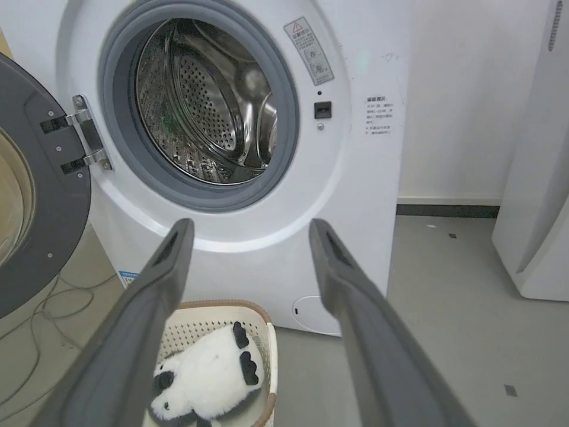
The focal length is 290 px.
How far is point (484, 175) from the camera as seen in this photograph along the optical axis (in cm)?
89.0

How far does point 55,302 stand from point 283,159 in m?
0.869

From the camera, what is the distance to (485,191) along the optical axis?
0.914m

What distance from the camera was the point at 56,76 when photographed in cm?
43.4

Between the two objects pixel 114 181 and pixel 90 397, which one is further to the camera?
pixel 114 181

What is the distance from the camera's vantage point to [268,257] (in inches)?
21.20

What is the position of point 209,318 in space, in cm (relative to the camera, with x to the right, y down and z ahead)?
(-15.0, 21.0, 57.0)

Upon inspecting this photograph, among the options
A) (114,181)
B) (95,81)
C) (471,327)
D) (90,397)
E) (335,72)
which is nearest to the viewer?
(90,397)

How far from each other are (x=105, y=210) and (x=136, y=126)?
0.192 m

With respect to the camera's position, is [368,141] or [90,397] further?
[368,141]

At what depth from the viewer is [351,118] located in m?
0.382

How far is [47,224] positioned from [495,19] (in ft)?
3.380

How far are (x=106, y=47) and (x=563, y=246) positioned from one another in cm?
87.3

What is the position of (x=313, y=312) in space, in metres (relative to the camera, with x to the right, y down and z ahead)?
(0.057, 0.196, 0.595)

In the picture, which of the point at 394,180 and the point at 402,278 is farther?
the point at 402,278

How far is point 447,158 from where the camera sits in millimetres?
886

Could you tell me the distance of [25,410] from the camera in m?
0.535

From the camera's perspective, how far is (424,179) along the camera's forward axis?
0.932 meters

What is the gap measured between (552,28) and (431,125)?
32.5 cm

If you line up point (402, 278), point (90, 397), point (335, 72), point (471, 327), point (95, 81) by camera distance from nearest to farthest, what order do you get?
1. point (90, 397)
2. point (335, 72)
3. point (95, 81)
4. point (471, 327)
5. point (402, 278)

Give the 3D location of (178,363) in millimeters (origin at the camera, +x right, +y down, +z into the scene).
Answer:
(-190, 270, 504)

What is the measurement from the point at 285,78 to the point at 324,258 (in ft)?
1.140

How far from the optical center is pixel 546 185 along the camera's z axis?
59.0 cm
